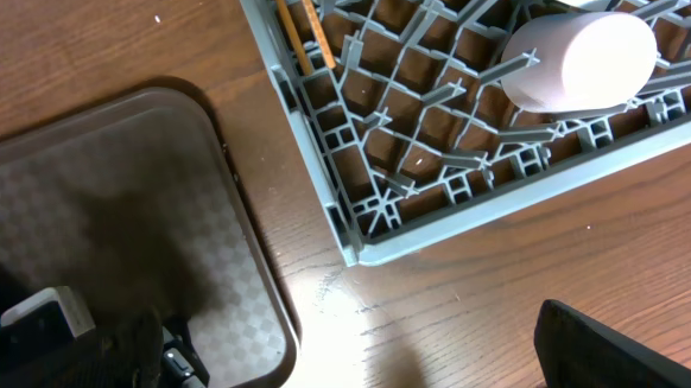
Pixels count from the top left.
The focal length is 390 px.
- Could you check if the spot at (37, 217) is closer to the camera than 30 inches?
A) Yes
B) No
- A
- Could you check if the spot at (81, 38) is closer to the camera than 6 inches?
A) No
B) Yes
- A
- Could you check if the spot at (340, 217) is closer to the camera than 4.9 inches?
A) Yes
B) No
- B
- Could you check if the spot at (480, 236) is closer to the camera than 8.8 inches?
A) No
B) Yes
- A
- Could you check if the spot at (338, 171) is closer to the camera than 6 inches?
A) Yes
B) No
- B
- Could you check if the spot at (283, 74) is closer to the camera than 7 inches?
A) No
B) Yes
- A
